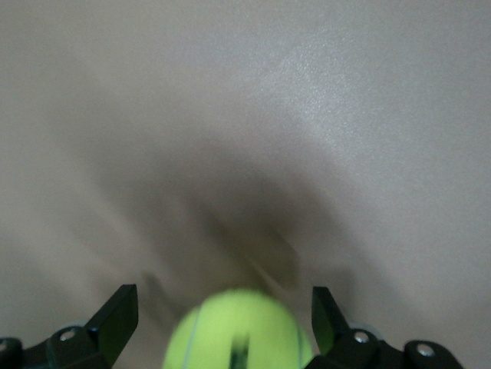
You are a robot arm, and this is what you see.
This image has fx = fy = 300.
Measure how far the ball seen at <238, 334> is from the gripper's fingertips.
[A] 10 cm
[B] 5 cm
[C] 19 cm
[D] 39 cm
[B]
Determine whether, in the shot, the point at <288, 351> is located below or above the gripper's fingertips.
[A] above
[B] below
[B]
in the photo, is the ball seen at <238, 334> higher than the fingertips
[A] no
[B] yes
[A]
